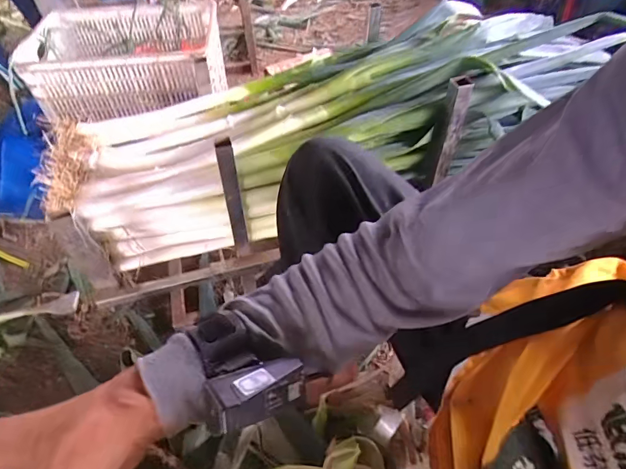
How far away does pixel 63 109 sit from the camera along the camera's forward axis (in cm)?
114.8

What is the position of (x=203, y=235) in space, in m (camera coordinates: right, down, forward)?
(-0.197, 0.002, 0.713)

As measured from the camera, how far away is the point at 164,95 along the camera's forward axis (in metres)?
1.173

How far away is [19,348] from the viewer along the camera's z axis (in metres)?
0.812

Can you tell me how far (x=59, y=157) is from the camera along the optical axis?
0.671 metres

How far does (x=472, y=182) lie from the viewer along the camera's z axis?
0.969ft

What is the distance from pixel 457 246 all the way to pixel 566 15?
1619 mm

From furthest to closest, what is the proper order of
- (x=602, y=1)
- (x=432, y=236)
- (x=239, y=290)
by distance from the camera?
1. (x=602, y=1)
2. (x=239, y=290)
3. (x=432, y=236)

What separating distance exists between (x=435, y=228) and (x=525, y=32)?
0.701 metres

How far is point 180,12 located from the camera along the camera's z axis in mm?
1300

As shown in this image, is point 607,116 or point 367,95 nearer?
point 607,116

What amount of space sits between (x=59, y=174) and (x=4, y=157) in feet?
2.077

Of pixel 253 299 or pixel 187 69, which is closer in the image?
pixel 253 299

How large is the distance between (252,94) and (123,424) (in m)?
0.659

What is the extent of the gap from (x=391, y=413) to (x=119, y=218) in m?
0.528

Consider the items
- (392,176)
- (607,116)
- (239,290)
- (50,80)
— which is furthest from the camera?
(50,80)

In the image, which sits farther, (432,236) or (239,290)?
(239,290)

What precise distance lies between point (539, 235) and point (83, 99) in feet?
4.101

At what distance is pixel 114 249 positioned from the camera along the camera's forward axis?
0.673m

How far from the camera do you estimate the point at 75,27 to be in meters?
1.292

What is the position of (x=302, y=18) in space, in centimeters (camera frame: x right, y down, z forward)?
(-6.1, -118.9, 223.2)

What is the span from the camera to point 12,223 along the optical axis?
1.071 metres

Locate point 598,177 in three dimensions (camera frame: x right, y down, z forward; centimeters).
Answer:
(16.9, -3.4, 24.6)
